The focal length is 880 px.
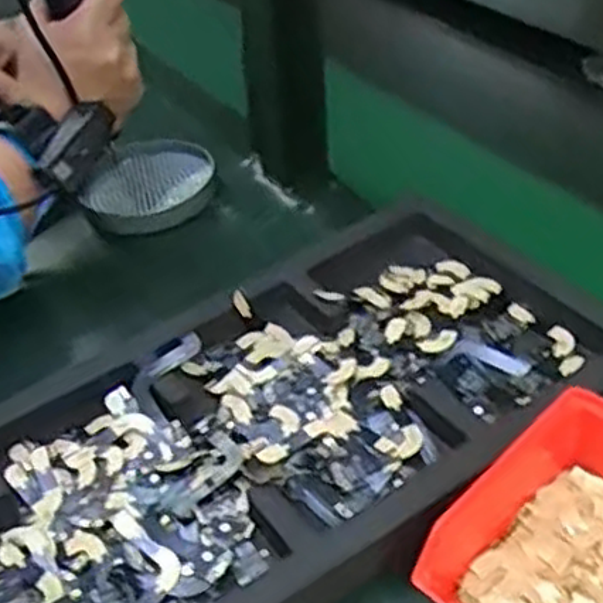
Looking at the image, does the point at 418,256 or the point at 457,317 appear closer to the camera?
the point at 457,317

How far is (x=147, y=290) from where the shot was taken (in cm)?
71.8

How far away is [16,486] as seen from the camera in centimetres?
50.1

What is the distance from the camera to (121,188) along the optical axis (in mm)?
770

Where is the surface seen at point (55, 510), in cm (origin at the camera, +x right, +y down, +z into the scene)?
(-13.7, 11.6, 48.1)

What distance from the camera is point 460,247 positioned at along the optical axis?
0.63m

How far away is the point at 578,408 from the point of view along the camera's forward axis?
17.24 inches

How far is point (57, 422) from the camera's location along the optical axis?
534 millimetres

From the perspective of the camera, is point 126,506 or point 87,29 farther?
point 87,29

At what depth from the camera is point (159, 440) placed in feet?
1.68

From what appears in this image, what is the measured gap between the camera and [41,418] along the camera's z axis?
0.53 meters

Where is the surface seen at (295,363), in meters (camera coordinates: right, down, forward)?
(-0.004, 0.039, 0.547)

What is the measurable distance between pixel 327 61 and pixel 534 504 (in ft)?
1.20

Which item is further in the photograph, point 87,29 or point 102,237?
point 102,237

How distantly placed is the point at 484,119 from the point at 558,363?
0.30 m

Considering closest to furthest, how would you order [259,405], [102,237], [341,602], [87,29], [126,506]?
1. [341,602]
2. [126,506]
3. [259,405]
4. [87,29]
5. [102,237]

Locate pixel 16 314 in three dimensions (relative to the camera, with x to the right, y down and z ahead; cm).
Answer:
(-23.1, 1.2, 71.2)

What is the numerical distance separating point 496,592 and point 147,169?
499 millimetres

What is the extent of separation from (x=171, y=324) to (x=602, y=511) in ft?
0.92

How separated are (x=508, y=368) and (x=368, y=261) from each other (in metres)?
0.13

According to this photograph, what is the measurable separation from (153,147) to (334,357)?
1.079 feet

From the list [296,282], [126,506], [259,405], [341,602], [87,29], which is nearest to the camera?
[341,602]

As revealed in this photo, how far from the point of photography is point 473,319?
0.56 m
